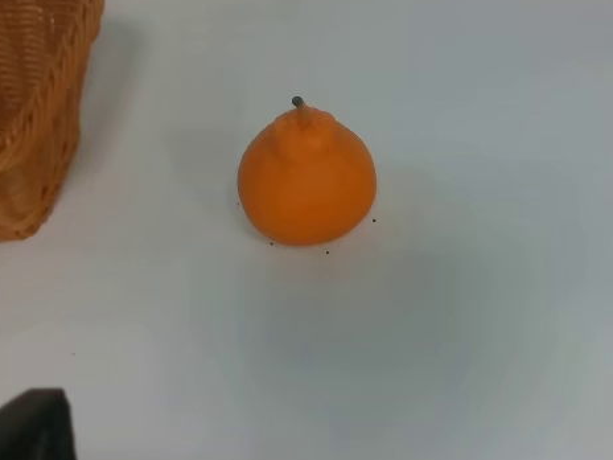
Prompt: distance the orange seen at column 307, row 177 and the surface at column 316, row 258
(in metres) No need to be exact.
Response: They're about 0.06 m apart.

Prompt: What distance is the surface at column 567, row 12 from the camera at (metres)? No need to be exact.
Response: Estimated at 0.66 m.

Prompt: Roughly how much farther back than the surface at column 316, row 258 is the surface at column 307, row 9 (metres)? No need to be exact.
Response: Roughly 0.19 m farther from the camera.

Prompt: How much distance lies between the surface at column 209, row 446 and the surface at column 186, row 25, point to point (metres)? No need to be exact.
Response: Just about 0.38 m.

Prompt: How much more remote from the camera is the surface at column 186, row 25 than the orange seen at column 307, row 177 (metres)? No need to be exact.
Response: 0.22 m behind.

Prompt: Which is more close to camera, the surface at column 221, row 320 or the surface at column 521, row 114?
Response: The surface at column 221, row 320 is nearer the lens.

